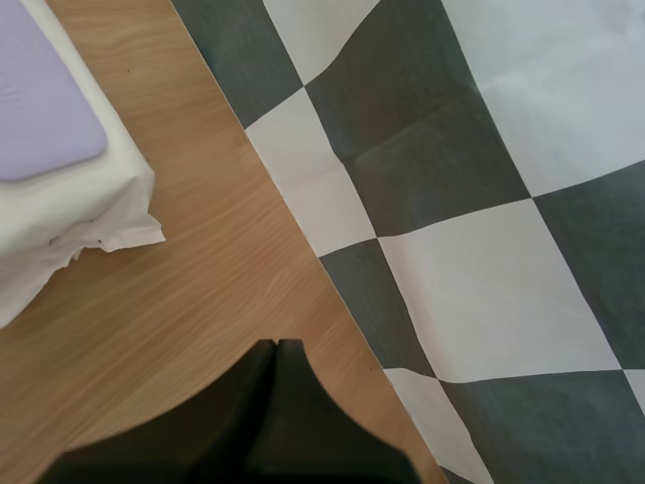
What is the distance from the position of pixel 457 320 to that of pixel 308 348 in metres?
0.148

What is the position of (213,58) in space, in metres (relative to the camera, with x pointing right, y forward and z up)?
(-0.110, 0.383, 0.185)

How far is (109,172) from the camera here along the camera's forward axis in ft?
0.753

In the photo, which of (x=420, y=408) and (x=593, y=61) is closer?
(x=593, y=61)

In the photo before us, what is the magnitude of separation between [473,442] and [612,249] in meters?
0.267

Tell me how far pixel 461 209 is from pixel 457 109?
7.2 centimetres

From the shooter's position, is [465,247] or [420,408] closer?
[465,247]

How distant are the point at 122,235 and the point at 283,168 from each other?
0.605 ft

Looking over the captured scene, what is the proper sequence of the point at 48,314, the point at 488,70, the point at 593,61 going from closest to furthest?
the point at 593,61, the point at 488,70, the point at 48,314

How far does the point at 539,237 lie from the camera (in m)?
0.261

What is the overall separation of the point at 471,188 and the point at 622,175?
0.085 m

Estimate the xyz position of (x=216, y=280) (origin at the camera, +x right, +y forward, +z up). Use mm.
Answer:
(-95, 341, -30)

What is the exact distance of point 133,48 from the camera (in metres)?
0.336

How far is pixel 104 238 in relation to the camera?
0.828 feet

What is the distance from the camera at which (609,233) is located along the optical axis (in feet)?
0.775

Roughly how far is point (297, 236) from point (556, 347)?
0.844 ft

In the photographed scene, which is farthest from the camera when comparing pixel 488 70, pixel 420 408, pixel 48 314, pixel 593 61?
pixel 420 408

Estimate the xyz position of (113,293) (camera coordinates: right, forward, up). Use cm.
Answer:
(-15.3, 28.1, -3.5)

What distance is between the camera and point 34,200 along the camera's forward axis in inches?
7.83

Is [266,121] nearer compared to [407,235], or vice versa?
[407,235]

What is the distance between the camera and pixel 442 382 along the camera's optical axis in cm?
39.4

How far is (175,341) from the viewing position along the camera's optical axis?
305 mm

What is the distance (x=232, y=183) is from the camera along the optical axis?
376mm
